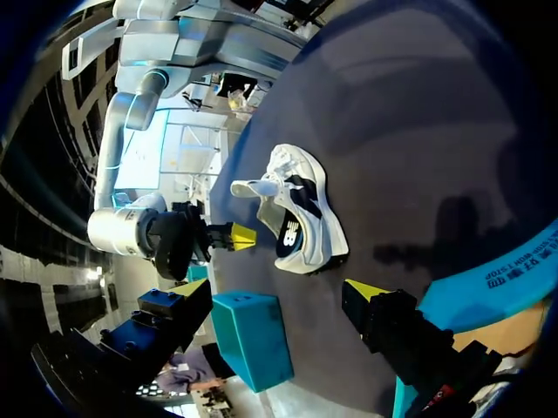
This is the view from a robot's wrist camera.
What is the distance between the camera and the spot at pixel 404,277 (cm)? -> 21.3 cm
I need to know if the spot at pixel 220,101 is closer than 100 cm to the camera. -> nope
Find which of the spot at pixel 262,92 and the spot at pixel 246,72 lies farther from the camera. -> the spot at pixel 262,92
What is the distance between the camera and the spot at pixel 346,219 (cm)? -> 31.1 cm
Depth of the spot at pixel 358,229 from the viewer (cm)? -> 28.9 cm
